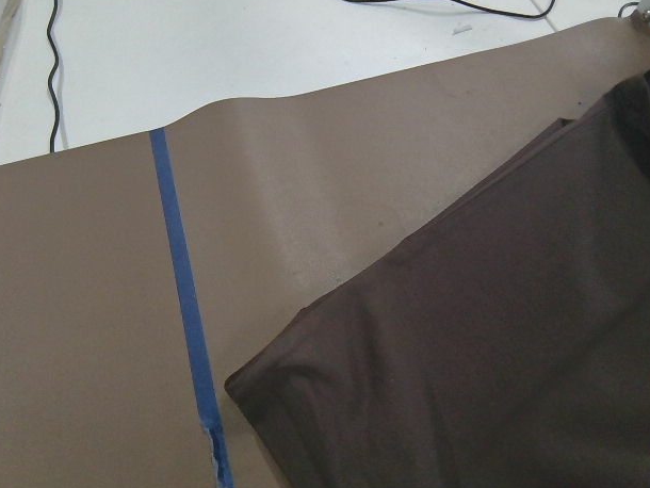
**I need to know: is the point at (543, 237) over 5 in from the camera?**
yep

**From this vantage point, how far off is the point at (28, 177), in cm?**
Maybe 32.3 cm.

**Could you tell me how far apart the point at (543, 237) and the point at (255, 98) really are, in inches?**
Looks like 8.3 in.

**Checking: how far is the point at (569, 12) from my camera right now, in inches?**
Approximately 21.3 in.

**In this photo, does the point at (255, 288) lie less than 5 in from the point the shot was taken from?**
nope

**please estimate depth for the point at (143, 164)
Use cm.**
That's 32.6 cm.

